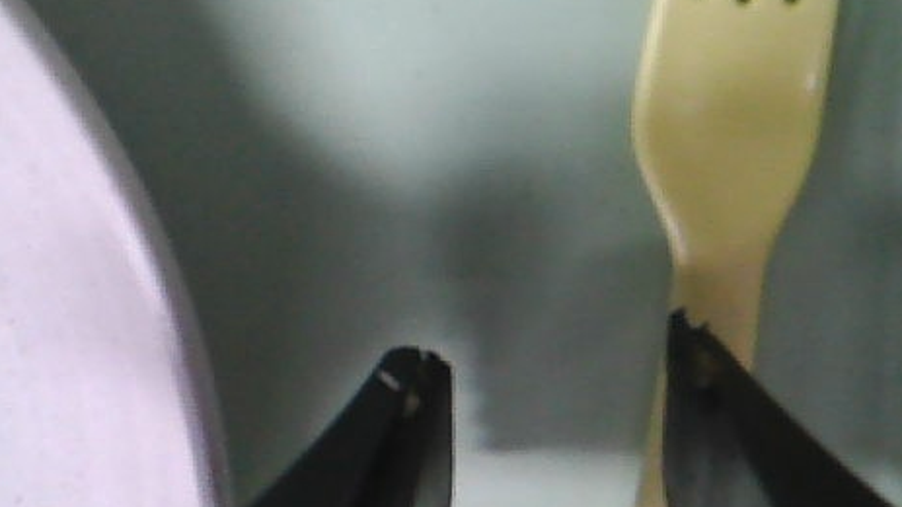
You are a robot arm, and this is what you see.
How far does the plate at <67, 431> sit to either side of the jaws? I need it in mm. 72 millimetres to the left
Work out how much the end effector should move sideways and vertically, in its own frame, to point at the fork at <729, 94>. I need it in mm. 23 millimetres to the right, 33 millimetres up
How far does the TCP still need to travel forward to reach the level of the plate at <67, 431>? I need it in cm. approx. 2.1 centimetres
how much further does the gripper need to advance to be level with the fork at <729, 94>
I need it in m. approx. 0.024 metres
